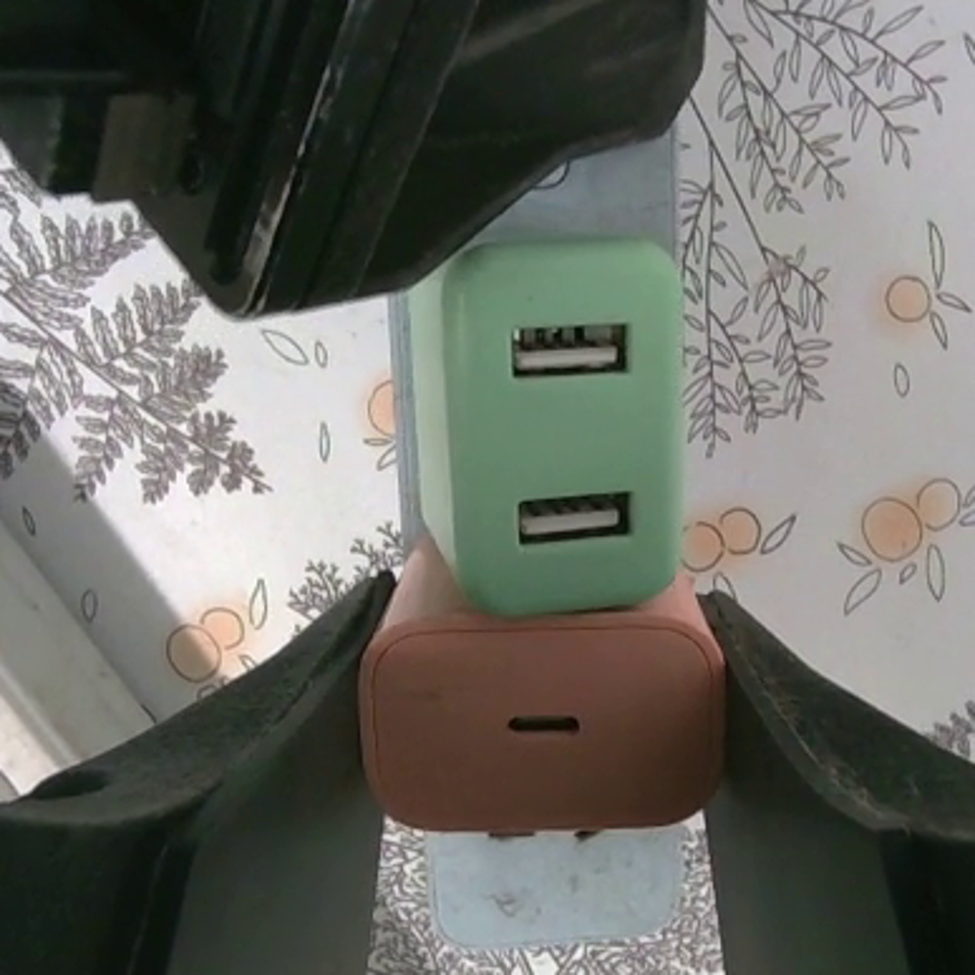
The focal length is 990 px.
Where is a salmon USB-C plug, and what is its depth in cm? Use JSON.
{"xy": [507, 724], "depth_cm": 11.3}
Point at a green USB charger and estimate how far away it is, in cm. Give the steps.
Pixel: (545, 341)
Edge pixels: (542, 243), (558, 610)
Apparent size = sqrt((558 - 542)**2 + (610 - 243)**2) = 367 px
Actual size ~ 4.1 cm
Distance = focal length * actual size / apparent size = 990 * 4.1 / 367 = 11.1 cm
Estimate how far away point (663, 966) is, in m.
0.205
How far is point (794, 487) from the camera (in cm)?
18.5
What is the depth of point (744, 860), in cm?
10.2
